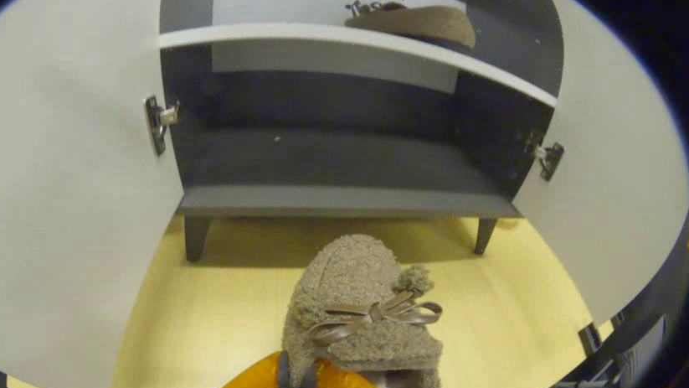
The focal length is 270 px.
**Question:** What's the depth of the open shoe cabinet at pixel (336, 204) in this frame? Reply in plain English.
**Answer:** Roughly 26.9 centimeters.

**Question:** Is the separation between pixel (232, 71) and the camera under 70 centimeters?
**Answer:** yep

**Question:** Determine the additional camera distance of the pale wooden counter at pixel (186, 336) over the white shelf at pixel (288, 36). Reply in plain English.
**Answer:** by 2.9 centimeters

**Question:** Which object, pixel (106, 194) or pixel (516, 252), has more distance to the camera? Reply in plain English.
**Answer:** Looks like pixel (516, 252).

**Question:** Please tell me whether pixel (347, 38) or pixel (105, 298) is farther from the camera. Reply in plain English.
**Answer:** pixel (347, 38)

